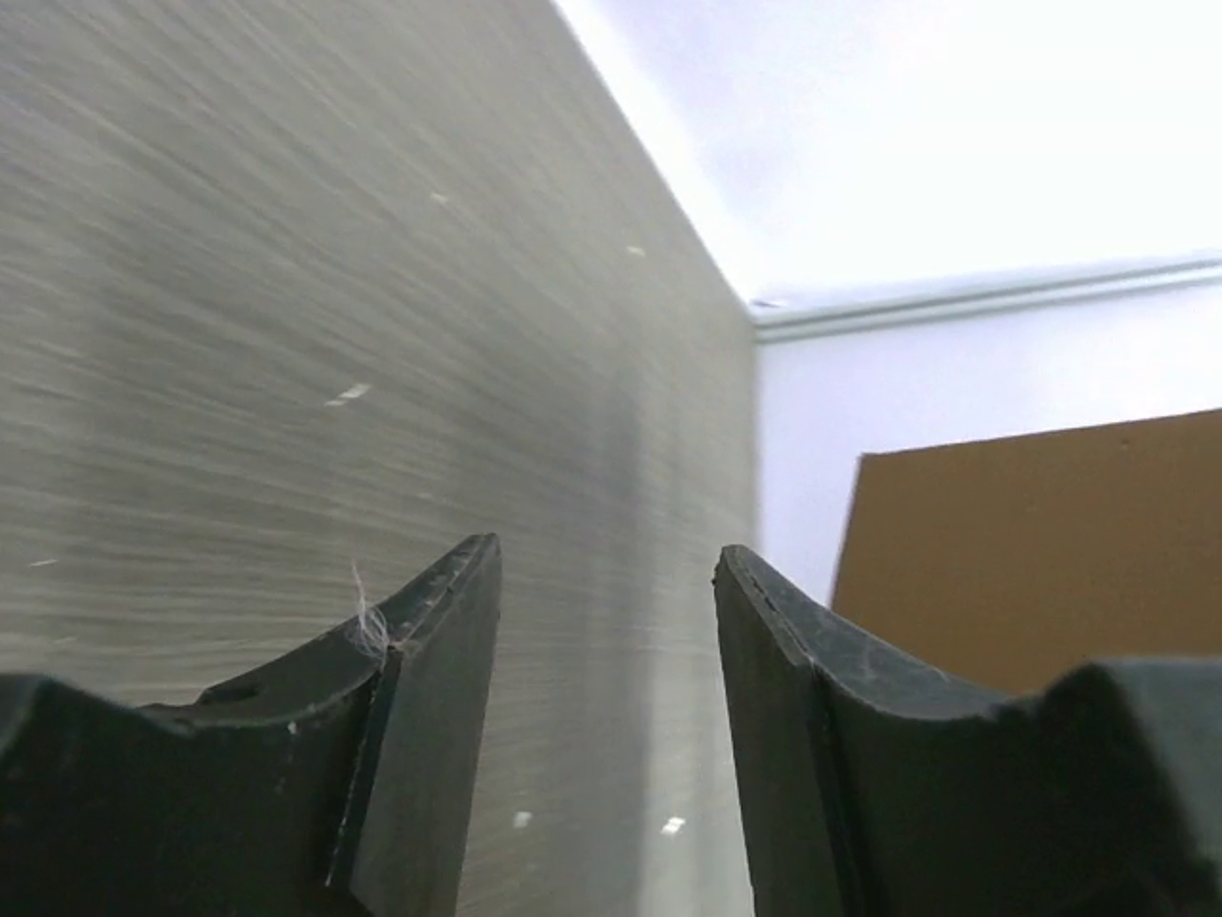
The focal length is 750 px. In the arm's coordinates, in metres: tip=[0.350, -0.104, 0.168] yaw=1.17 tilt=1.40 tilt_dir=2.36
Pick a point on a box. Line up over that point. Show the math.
Box: pixel (1020, 558)
Where the gripper would land: (106, 575)
Error right in the picture ≈ 0.265 m
Error up in the picture ≈ 0.029 m
Picture right, in the arm's axes = (cos(yaw), sin(yaw)) = (cos(1.17), sin(1.17)) = (0.390, 0.921)
Picture up, in the arm's axes = (-sin(yaw), cos(yaw)) = (-0.921, 0.390)
Move = error right × picture right + error up × picture up = 0.265 × (0.390, 0.921) + 0.029 × (-0.921, 0.390) = (0.077, 0.255) m
Goal = tip + move = (0.350, -0.104) + (0.077, 0.255) = (0.427, 0.151) m
Distance to move = √(0.077² + 0.255²) = 0.266 m
Lined up before the move (within 0.02 m)? 0.266 ≥ 0.02, so no
